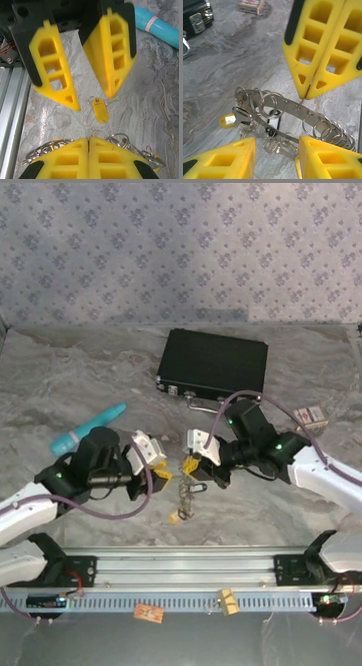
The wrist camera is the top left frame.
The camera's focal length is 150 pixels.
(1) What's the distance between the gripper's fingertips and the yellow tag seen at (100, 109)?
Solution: approx. 175mm
